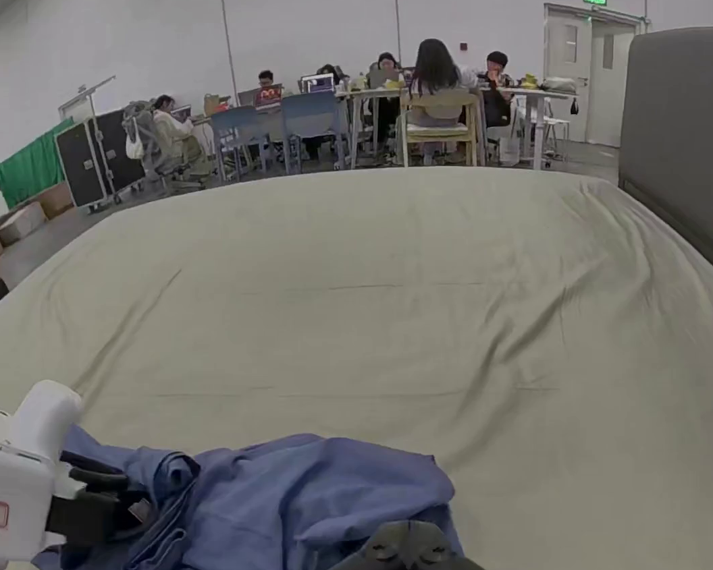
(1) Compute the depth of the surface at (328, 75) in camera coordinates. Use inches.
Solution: The range from the camera to the surface at (328, 75) is 143.7 inches.
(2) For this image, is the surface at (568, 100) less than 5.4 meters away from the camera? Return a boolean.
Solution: true
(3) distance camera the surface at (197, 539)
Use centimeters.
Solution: The surface at (197, 539) is at a depth of 22.8 centimeters.
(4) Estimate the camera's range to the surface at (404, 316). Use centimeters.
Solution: Along the camera's viewing axis, the surface at (404, 316) is 49.7 centimeters out.
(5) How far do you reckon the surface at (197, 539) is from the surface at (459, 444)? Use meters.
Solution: Measured point to point, the surface at (197, 539) and the surface at (459, 444) are 0.235 meters apart.
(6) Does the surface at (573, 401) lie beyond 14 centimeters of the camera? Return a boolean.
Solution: true
